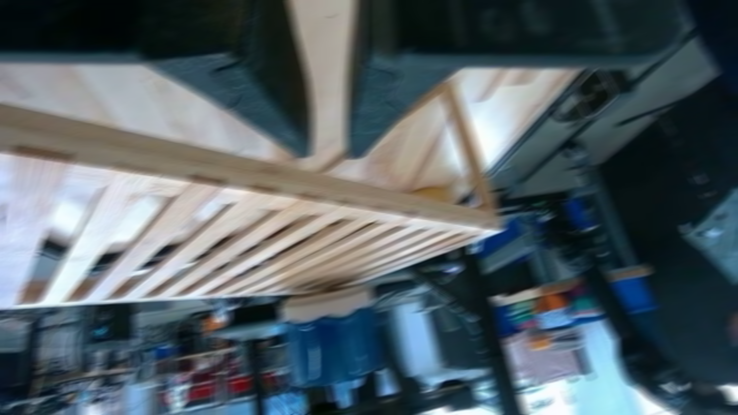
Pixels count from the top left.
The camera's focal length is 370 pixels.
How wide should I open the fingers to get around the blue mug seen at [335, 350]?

Around 99 mm across.

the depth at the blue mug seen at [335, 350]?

It's 378 mm away.

